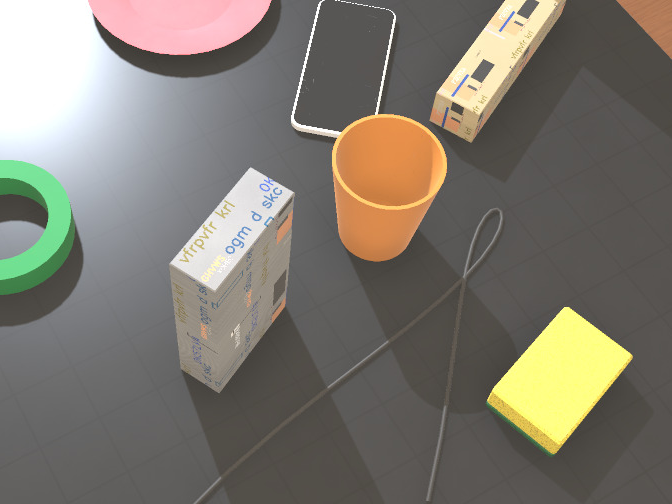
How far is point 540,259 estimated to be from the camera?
89.5 centimetres

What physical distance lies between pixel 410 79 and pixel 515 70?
3.64 inches

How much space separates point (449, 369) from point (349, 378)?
77 mm

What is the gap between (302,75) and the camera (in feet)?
3.155

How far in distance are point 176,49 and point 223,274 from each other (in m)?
0.346

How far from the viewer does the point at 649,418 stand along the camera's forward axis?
833mm

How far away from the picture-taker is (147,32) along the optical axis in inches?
38.15

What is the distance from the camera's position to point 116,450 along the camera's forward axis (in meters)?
0.787

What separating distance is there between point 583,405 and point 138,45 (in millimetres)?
486

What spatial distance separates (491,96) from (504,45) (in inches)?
2.31

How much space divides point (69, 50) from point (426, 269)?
1.233 feet

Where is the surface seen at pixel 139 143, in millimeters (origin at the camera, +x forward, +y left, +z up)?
(922, 167, 92)

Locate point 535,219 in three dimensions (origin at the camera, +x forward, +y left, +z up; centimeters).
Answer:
(91.4, -16.6, 2.7)

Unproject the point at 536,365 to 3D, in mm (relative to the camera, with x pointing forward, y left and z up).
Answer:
(815, -149, -84)

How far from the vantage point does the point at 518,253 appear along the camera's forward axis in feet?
2.942

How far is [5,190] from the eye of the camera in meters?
0.882

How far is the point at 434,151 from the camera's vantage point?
32.61 inches

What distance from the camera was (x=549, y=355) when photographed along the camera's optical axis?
820 mm
